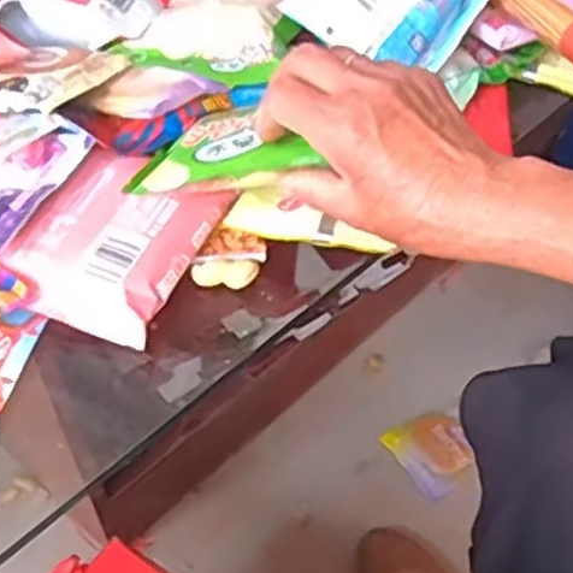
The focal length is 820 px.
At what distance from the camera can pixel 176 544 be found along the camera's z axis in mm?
861

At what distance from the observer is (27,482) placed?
0.885 metres

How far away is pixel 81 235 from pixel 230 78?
0.505 ft

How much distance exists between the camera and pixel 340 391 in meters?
1.016

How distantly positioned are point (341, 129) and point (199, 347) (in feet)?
1.654

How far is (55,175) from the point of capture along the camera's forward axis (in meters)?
0.494

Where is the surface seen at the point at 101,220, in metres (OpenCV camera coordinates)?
(-0.102, -0.034, 0.480)

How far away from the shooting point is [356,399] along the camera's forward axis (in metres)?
1.014

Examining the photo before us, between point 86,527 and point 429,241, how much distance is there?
626mm

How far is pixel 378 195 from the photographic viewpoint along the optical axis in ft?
1.305

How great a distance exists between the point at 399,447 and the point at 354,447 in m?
0.054

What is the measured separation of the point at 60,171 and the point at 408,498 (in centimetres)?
58.7

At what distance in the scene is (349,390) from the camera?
1019mm

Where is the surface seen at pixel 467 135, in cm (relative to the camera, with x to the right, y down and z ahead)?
(8.8, -7.1, 40.3)

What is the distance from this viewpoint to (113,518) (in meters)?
0.778

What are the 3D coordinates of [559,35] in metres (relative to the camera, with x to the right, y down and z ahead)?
(0.184, -0.165, 0.565)

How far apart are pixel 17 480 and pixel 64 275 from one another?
1.654 ft

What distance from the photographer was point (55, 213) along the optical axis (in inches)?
19.20
